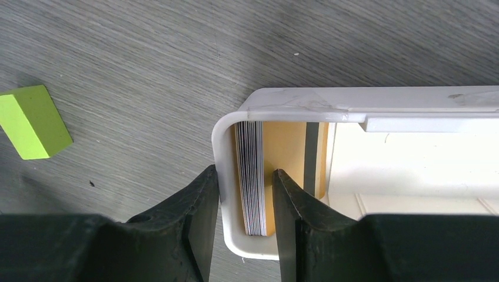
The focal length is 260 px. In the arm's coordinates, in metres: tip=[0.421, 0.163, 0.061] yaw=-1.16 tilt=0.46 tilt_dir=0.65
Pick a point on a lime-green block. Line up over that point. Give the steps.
Lime-green block: pixel (32, 123)
Where the gripper would land: (245, 170)
Error right in the image: about -0.155 m
Error up in the image: about 0.015 m
Image right, in the arm's axes = (cos(yaw), sin(yaw)) = (cos(-1.16), sin(-1.16)) = (0.399, -0.917)
Image up, in the arm's axes = (-sin(yaw), cos(yaw)) = (0.917, 0.399)
Move = error right * image right + error up * image up = -0.155 * (0.399, -0.917) + 0.015 * (0.917, 0.399) = (-0.048, 0.148) m
Target = tip + move = (0.421, 0.163) + (-0.048, 0.148) = (0.373, 0.311) m
Distance to move = sqrt((-0.048)^2 + 0.148^2) = 0.156 m
Lined up already (within 0.02 m)? 0.156 >= 0.02, so no
